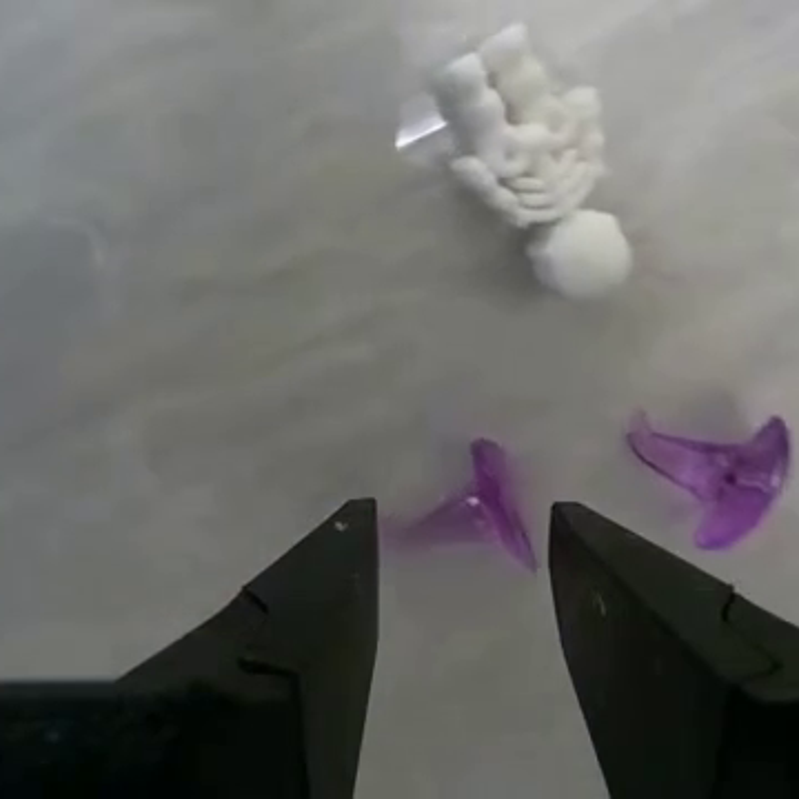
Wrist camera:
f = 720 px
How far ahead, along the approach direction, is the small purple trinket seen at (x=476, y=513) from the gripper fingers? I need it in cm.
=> 0.8 cm.
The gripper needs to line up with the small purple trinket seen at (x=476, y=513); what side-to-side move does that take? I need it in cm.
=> Right 0.2 cm.
